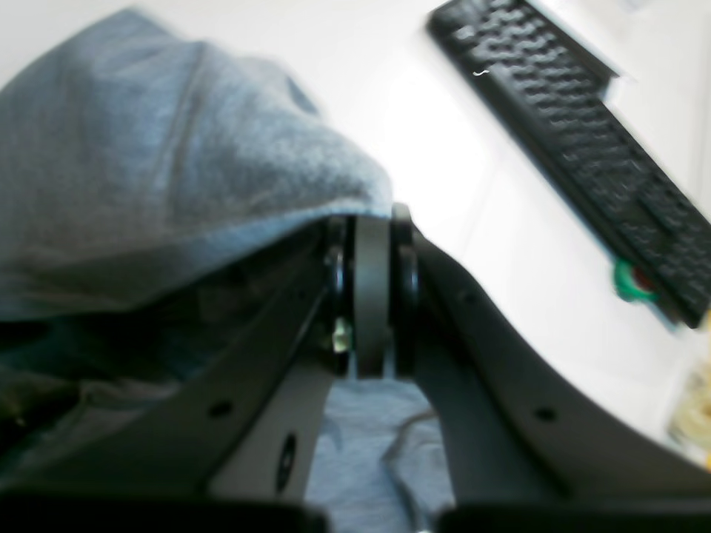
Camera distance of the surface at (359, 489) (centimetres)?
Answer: About 26.6 cm from the camera.
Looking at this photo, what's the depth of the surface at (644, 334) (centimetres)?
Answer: 40.7 cm from the camera.
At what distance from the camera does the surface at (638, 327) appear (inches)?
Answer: The camera is 16.0 in from the surface at (638, 327).
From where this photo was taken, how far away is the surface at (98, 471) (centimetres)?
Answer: 4.8 cm.
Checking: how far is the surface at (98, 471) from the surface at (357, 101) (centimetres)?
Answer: roughly 35.9 cm
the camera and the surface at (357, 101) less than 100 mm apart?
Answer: No.
